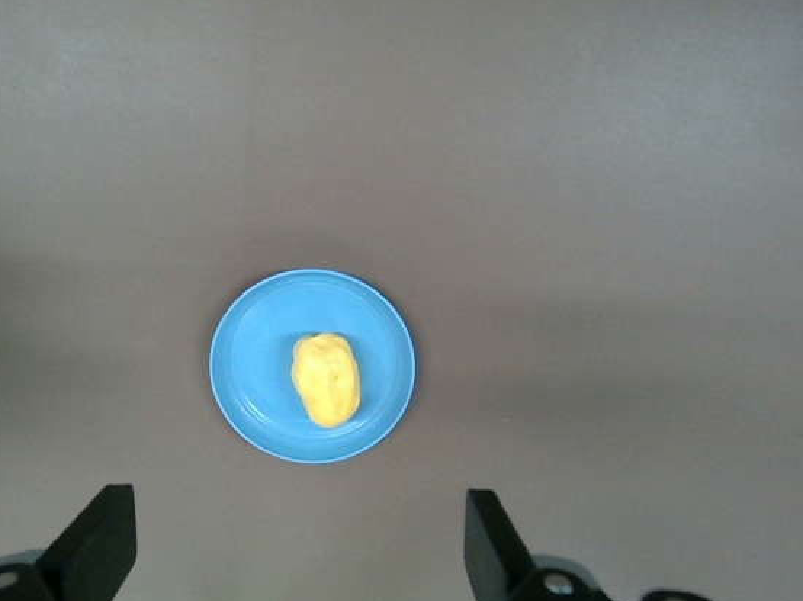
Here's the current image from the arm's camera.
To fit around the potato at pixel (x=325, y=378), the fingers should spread 6 cm.
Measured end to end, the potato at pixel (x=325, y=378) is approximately 9 cm.
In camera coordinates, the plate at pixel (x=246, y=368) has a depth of 56 cm.
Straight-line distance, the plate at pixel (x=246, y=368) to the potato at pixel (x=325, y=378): 10 cm.
